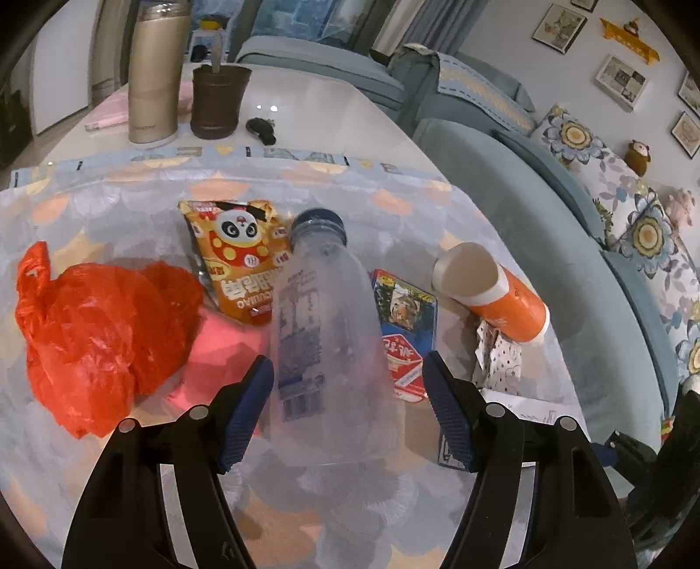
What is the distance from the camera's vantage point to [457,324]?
0.754 feet

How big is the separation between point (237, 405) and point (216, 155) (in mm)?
279

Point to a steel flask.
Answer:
(155, 75)

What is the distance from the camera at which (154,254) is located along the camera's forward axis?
0.521 ft

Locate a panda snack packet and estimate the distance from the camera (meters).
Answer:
(241, 258), 0.177 meters

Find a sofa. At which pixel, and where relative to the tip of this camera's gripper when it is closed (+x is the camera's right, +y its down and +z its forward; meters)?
[547, 219], offset (0.516, -0.221, 0.418)

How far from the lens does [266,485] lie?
111 mm

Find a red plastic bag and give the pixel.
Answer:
[96, 324]

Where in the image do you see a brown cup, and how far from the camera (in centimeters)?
(219,101), 23.3 centimeters

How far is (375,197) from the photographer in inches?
11.77

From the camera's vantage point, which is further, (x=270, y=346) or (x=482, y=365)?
(x=482, y=365)

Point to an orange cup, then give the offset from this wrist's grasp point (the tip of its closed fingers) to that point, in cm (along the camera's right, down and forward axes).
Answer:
(495, 293), offset (10.3, -3.2, 4.2)

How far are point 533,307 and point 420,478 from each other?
6.59 inches

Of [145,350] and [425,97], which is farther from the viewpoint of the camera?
[425,97]

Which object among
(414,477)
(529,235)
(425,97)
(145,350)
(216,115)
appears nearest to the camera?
(145,350)

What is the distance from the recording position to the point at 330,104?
0.486m

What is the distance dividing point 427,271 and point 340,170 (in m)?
0.165

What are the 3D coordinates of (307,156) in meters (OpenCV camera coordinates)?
(-0.054, -0.168, 0.304)

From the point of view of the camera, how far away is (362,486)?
0.128 metres

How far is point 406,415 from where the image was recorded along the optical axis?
16.4cm

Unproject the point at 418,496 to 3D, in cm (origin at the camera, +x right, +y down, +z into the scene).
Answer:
(4.4, 13.3, 13.2)

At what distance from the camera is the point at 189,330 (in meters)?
0.119

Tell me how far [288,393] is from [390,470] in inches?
3.56
